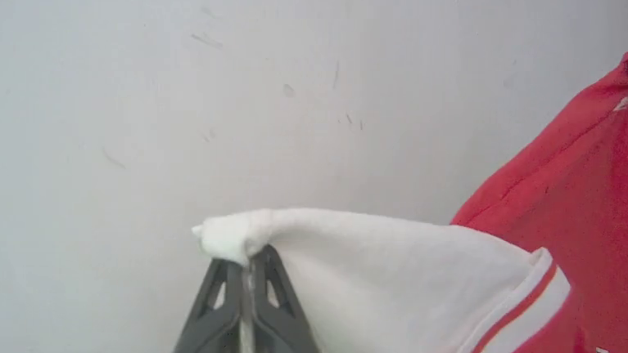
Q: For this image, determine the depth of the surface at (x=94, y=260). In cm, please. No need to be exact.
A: It's roughly 40 cm from the lens.
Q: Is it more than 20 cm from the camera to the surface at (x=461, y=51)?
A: yes
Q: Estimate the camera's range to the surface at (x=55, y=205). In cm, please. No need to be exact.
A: Estimated at 37 cm.
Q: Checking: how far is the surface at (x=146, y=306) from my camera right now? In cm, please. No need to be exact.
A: It's 45 cm away.
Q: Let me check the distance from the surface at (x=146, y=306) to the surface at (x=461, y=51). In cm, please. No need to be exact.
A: That's roughly 50 cm.
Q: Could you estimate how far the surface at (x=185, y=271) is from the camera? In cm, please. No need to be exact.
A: Close to 46 cm.
